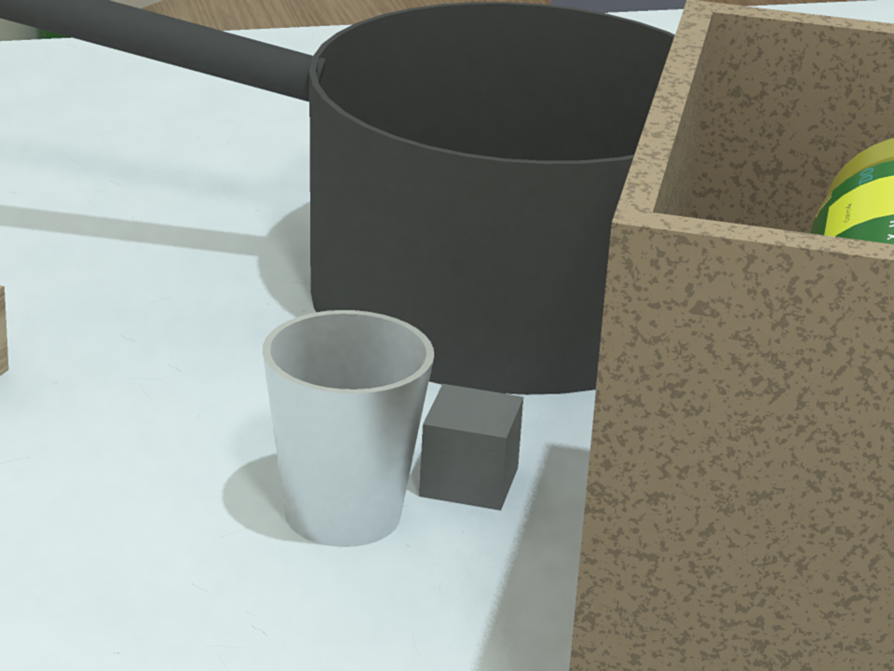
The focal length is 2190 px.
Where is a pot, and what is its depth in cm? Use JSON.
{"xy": [435, 211], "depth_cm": 94.9}
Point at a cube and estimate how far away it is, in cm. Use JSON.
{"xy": [470, 446], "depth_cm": 88.9}
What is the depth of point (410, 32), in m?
1.090
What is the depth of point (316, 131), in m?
0.998
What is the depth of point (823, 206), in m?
0.737
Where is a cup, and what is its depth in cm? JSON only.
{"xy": [345, 431], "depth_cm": 83.6}
